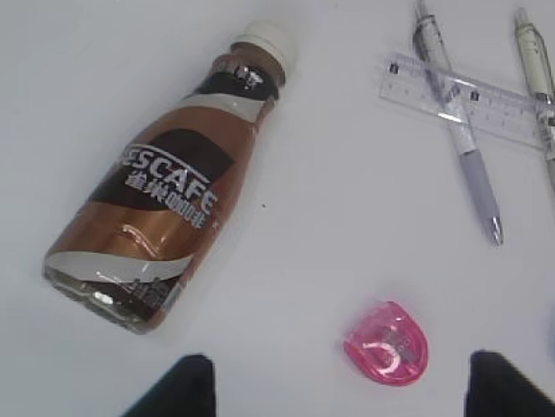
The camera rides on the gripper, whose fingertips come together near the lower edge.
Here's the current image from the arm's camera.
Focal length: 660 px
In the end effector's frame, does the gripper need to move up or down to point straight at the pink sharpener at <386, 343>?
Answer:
down
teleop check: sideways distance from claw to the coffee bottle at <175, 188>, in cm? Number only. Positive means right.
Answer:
-7.1
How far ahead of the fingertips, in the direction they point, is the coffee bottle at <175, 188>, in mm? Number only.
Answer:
172
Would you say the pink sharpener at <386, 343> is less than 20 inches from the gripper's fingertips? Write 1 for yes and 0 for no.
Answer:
1
